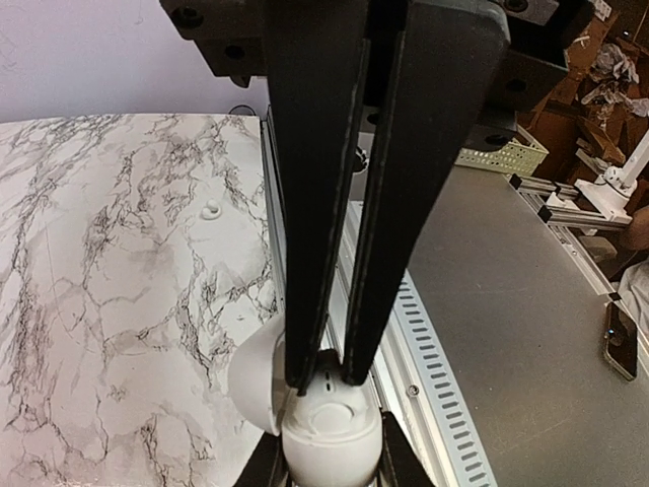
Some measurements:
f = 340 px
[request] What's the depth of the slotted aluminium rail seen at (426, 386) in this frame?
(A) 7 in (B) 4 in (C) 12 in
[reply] (C) 12 in
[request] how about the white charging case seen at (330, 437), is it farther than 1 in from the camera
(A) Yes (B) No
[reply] (A) Yes
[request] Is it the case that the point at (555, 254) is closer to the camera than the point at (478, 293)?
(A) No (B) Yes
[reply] (A) No
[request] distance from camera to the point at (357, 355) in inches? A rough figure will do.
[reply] 3 in.
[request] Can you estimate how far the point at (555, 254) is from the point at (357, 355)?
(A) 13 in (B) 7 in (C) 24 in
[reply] (C) 24 in
